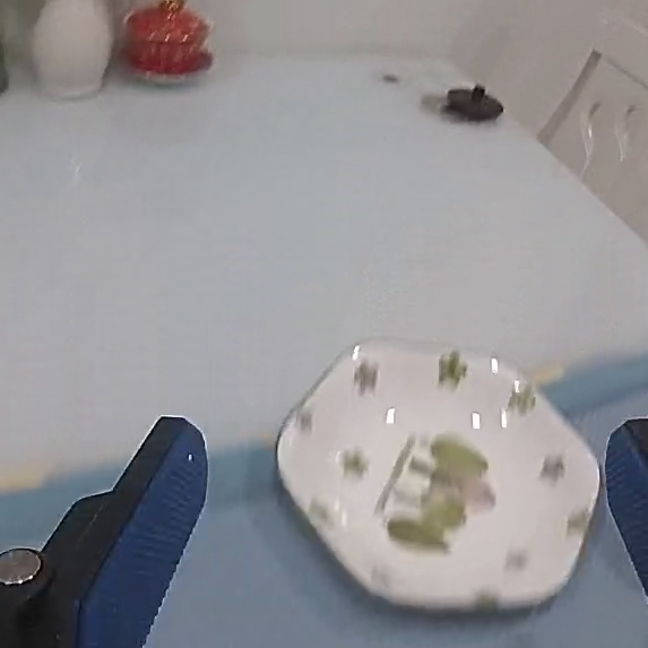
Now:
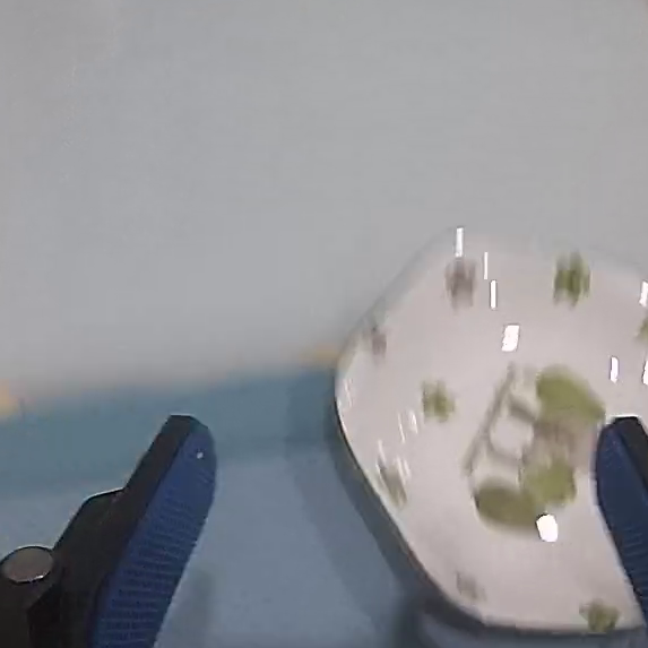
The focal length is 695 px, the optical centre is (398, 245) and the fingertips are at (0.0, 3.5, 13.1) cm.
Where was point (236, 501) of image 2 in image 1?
[209, 539]
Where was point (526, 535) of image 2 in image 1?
[428, 549]
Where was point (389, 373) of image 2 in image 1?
[315, 443]
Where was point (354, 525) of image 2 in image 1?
[298, 549]
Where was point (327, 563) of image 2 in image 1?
[279, 576]
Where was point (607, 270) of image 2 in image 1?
[482, 362]
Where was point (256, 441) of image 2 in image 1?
[221, 497]
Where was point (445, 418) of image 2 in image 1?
[360, 474]
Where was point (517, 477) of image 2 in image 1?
[419, 512]
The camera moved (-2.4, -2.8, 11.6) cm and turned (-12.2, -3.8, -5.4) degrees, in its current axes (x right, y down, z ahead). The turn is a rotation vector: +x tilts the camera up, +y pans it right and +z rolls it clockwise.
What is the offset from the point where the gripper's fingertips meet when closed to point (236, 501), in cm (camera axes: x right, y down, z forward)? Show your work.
Match in image 1: (209, 539)
Lens distortion: too large to triangulate
Depth by eye ≈ 24.6 cm
Right of the camera ≈ -6.1 cm
Down from the camera ≈ 9.7 cm
Offset = (right, down, depth) - fingertips = (-6.1, 9.7, 24.6) - (0.0, 3.5, 13.1) = (-6.1, 6.2, 11.5) cm
Is that point where the fingertips would close? no
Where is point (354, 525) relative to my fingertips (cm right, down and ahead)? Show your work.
Match in image 1: (298, 549)
Lens distortion: too large to triangulate
Depth by eye ≈ 25.3 cm
Right of the camera ≈ -1.7 cm
Down from the camera ≈ 10.8 cm
Offset = (right, down, depth) - fingertips = (-1.7, 10.8, 25.3) - (0.0, 3.5, 13.1) = (-1.7, 7.3, 12.2) cm
Is that point where the fingertips would close? no
